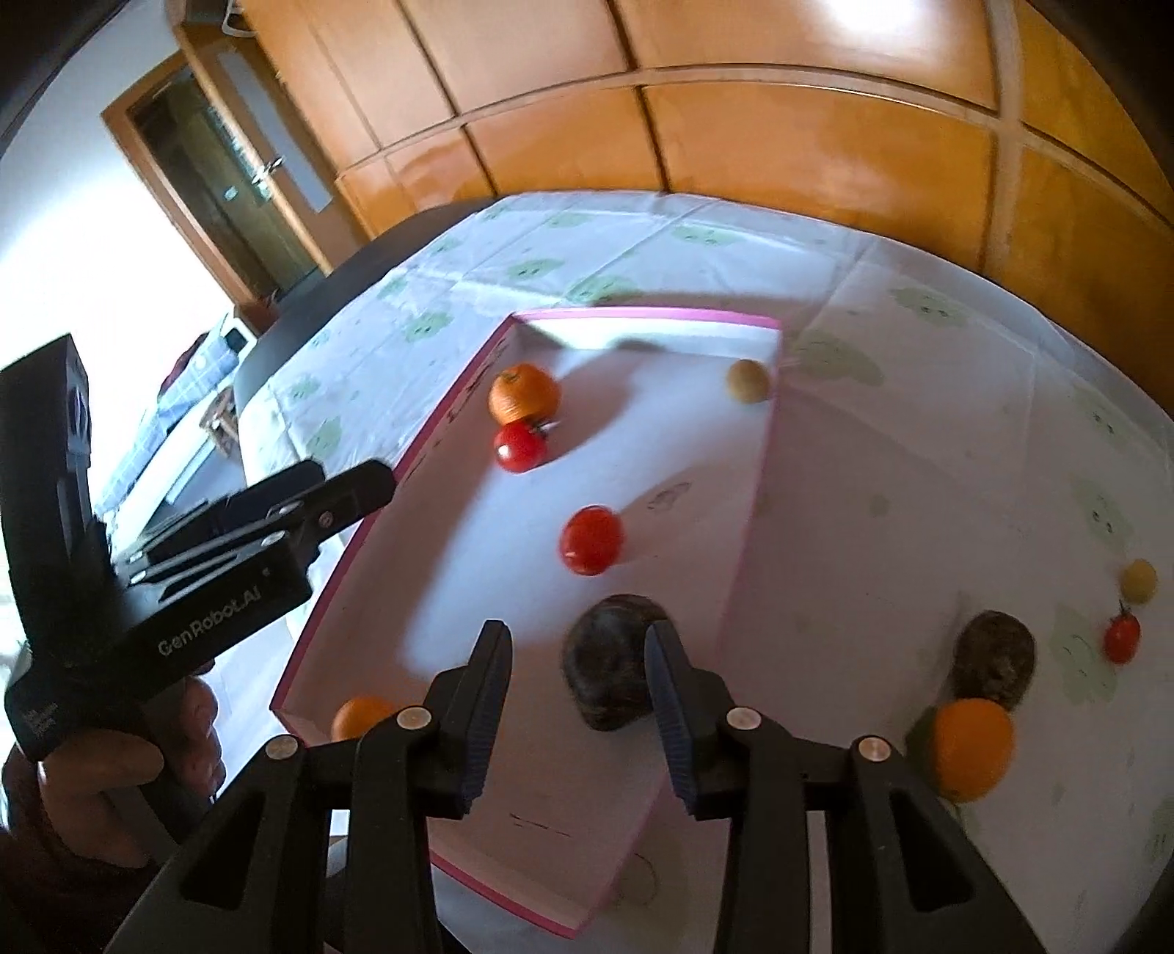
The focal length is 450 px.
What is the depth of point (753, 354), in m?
0.233
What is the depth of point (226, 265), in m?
1.567
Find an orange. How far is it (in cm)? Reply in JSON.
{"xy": [523, 392], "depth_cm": 23.5}
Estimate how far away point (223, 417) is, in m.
1.392
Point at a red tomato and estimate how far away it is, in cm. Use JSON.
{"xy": [593, 534], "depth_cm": 18.7}
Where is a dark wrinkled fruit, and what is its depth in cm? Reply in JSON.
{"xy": [605, 641], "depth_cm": 15.3}
